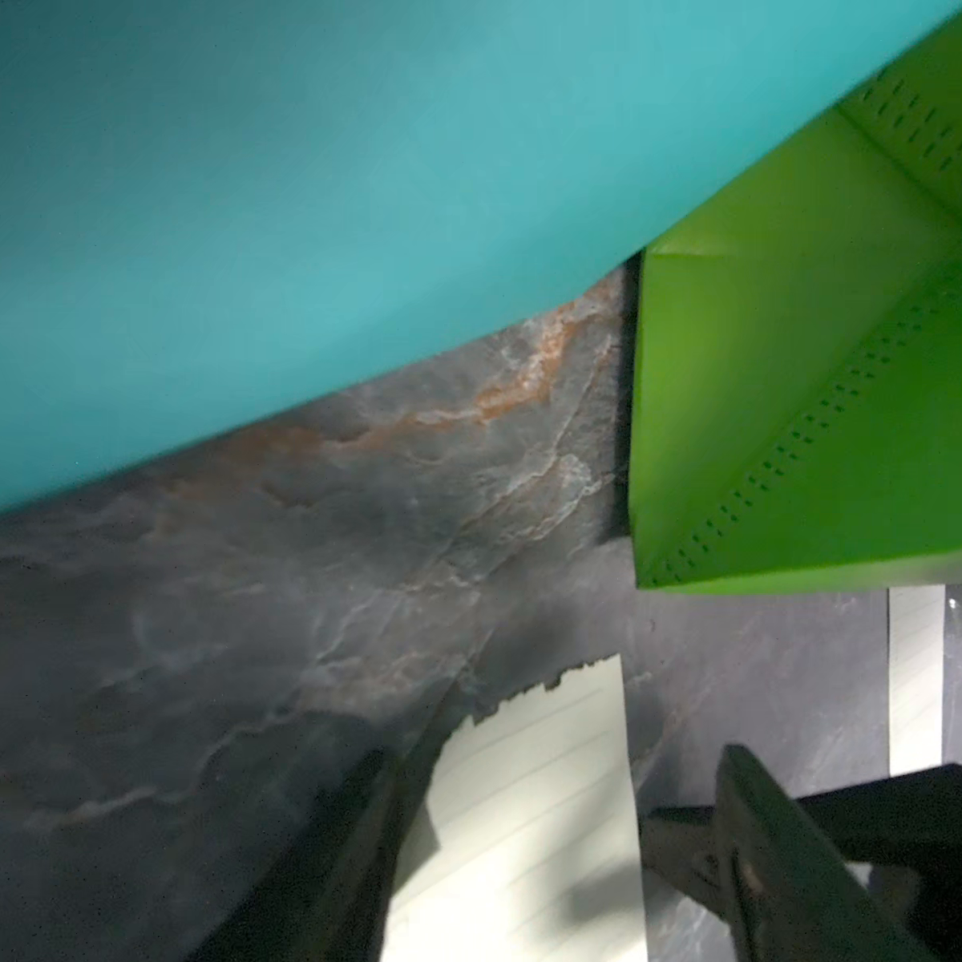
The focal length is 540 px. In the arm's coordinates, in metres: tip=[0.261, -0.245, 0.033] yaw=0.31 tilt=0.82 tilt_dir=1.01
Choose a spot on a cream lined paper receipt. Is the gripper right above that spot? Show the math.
Cream lined paper receipt: at (518, 867)
Spot straight below the gripper: (483, 740)
Offset right in the image: about 0.009 m
Offset up in the image: about -0.028 m
Image right, in the arm's axes = (cos(yaw), sin(yaw)) = (cos(0.31), sin(0.31)) = (0.952, 0.305)
Image up, in the arm's axes = (-sin(yaw), cos(yaw)) = (-0.305, 0.952)
Move = offset right * image right + offset up * image up = 0.009 * (0.952, 0.305) + (-0.028) * (-0.305, 0.952) = (0.017, -0.024) m
Target = tip + move = (0.261, -0.245) + (0.017, -0.024) = (0.278, -0.269) m
Length of the move = sqrt(0.017^2 + (-0.024)^2) = 0.029 m
Lined up (within 0.02 m)? 0.029 >= 0.02, so no
